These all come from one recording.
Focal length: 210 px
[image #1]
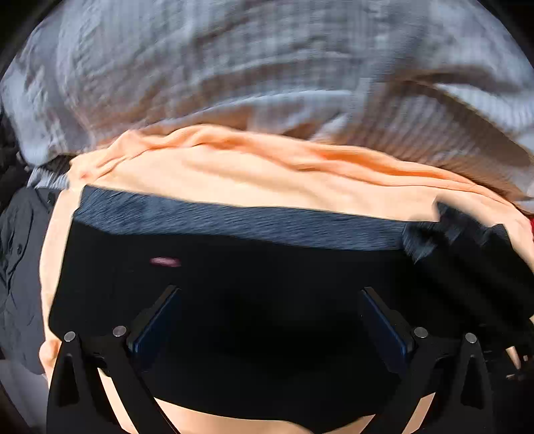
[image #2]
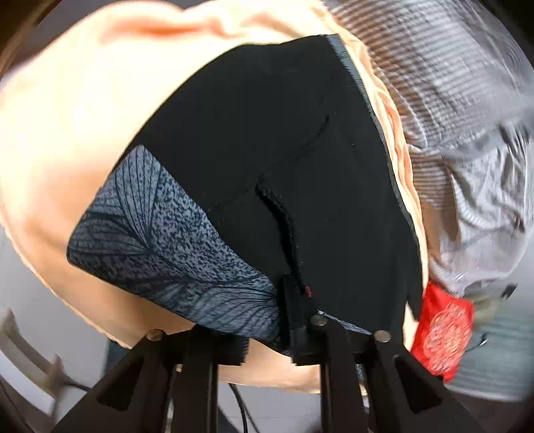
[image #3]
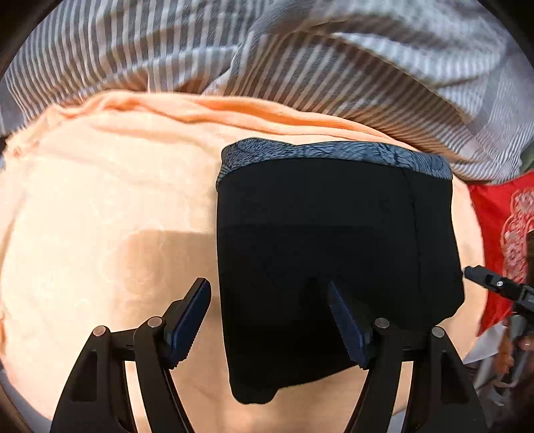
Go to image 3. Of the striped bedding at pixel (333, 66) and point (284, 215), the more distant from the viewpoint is the striped bedding at pixel (333, 66).
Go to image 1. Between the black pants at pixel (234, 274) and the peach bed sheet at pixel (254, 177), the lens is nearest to the black pants.
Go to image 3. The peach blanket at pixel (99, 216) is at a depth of 14.3 centimetres.
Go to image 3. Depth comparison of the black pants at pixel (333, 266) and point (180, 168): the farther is point (180, 168).
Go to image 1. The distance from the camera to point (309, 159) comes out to 19.9 centimetres.
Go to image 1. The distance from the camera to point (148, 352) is 6.4 centimetres.
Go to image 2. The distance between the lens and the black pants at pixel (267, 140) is 11.7 centimetres.
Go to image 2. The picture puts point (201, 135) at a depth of 9.2 centimetres.
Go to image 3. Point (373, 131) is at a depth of 25.0 centimetres.
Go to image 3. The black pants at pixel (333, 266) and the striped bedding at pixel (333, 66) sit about 21.1 centimetres from each other.
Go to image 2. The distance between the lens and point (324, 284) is 15.8 centimetres.
